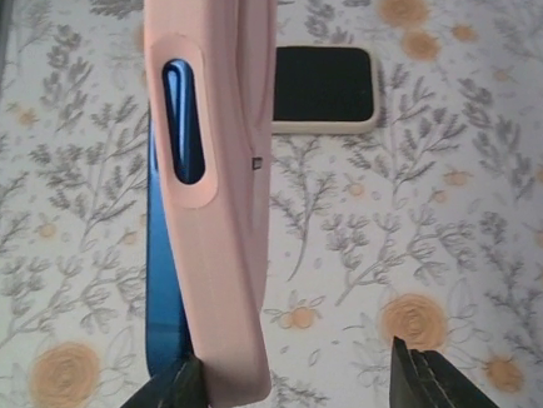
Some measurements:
Query: How big is the gap between the gripper tips and the blue phone located at (164, 308)?
Result: 2.9 centimetres.
